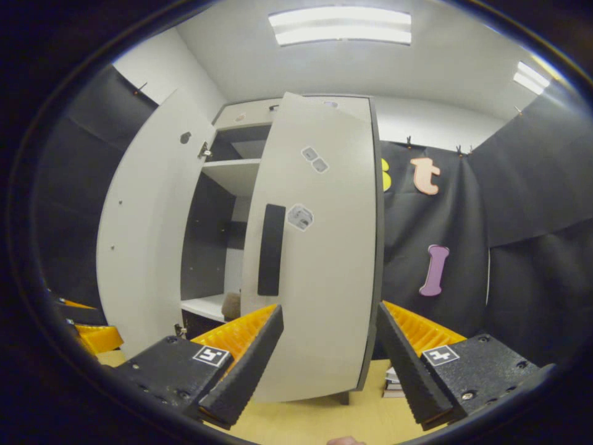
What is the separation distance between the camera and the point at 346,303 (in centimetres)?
34.3

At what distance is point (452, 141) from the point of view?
94.8 cm

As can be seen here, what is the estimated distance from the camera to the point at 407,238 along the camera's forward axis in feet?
2.744

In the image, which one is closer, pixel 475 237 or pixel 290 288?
pixel 290 288

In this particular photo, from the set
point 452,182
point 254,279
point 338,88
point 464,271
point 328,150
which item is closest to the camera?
point 254,279

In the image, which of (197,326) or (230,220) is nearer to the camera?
(197,326)

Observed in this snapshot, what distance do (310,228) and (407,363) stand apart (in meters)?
0.316

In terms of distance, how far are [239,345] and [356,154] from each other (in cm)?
45.1

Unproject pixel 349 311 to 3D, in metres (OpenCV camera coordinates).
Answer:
(0.097, 0.198, 0.339)

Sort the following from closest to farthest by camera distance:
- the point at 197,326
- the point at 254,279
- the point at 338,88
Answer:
the point at 254,279, the point at 197,326, the point at 338,88

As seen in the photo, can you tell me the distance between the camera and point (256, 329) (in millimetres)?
108

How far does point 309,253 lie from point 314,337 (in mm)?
192

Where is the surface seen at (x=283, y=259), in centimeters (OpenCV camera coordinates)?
(-2.5, 7.5, 35.0)

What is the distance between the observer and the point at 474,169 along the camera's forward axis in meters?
0.771

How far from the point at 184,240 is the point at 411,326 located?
556 mm

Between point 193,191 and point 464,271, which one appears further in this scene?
point 464,271

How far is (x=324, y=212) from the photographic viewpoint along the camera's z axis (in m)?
0.379

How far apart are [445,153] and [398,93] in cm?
110.7

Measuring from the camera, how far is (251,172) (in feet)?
1.823

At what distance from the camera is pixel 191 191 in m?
0.507

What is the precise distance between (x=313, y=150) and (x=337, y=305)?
365 millimetres

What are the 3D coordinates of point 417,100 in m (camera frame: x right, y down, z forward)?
(1.102, -1.377, 1.287)

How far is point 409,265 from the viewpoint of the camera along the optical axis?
0.798 metres
